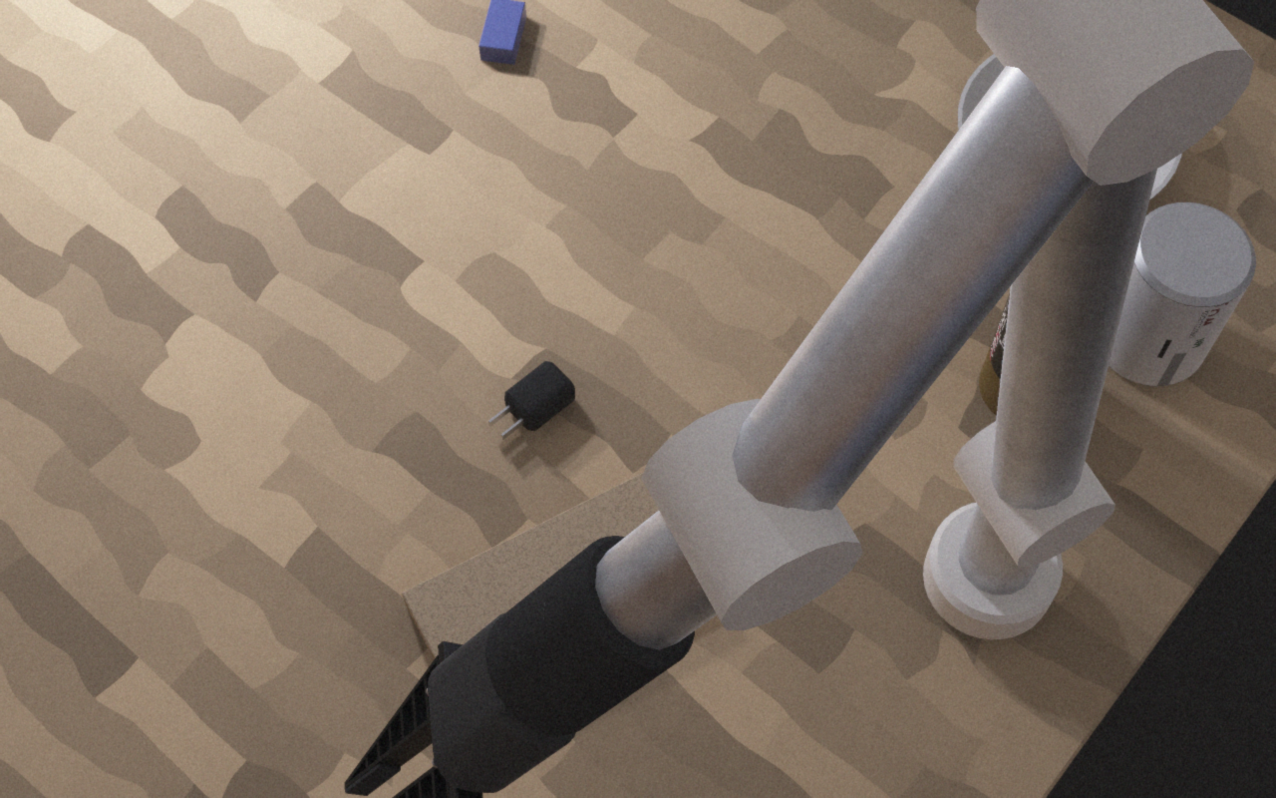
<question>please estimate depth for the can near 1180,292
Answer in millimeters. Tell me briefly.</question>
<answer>1012 millimeters, roughly.</answer>
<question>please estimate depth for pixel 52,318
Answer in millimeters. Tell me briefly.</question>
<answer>1135 millimeters, roughly.</answer>
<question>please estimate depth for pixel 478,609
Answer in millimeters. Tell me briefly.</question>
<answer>1015 millimeters, roughly.</answer>
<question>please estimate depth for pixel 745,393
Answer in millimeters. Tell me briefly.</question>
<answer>1107 millimeters, roughly.</answer>
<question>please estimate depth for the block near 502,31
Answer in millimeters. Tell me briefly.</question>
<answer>1223 millimeters, roughly.</answer>
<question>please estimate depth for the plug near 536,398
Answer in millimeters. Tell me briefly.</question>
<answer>1079 millimeters, roughly.</answer>
